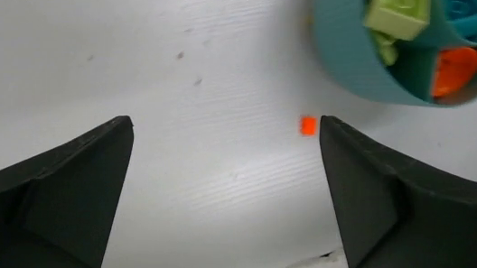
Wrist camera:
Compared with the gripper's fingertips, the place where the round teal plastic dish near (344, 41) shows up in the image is higher.
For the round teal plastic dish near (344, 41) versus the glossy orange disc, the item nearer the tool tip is the round teal plastic dish.
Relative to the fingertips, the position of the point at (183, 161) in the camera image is lower.
